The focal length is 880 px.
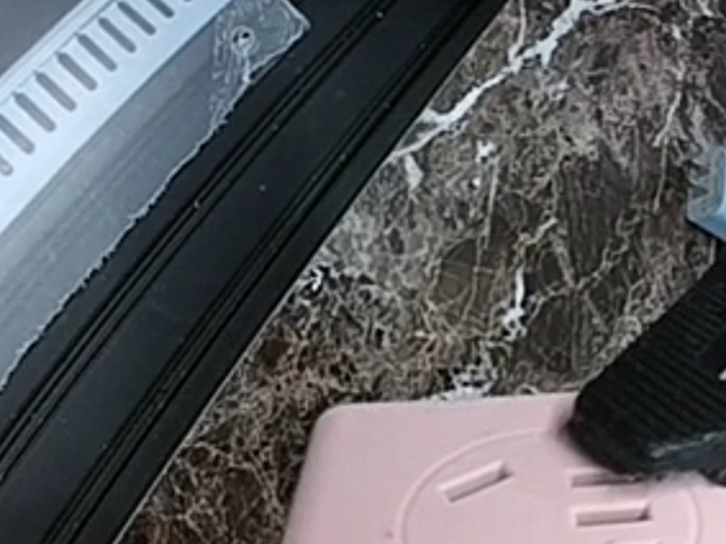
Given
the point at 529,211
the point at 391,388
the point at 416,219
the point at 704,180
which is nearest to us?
the point at 391,388

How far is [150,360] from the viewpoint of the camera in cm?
29.2

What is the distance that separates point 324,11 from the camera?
35.5cm

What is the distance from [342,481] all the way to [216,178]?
232 mm

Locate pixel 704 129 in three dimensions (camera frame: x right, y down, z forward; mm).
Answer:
(192, -80, 465)

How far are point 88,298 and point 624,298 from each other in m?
0.246

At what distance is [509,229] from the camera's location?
0.379 meters

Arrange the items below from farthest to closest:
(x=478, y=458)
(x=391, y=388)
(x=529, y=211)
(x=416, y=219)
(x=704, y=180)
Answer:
(x=704, y=180) > (x=529, y=211) > (x=416, y=219) > (x=391, y=388) > (x=478, y=458)

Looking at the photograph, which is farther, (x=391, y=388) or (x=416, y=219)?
(x=416, y=219)

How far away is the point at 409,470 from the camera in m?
0.097

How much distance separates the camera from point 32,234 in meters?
0.279

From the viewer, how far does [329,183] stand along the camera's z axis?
340 mm

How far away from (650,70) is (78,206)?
31.5cm

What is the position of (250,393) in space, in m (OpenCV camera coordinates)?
(-0.040, 0.042, 0.306)

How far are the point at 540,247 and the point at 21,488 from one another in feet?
0.785

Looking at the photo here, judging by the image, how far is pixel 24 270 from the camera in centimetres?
27.5

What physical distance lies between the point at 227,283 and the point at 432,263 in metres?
0.089

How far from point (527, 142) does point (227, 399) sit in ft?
0.609

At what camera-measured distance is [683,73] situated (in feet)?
1.539

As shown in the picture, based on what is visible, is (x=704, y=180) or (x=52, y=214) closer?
(x=52, y=214)

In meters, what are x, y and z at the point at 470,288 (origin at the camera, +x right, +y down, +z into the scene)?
(0.045, 0.007, 0.362)

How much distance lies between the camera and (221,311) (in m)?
0.307

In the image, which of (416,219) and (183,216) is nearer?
(183,216)
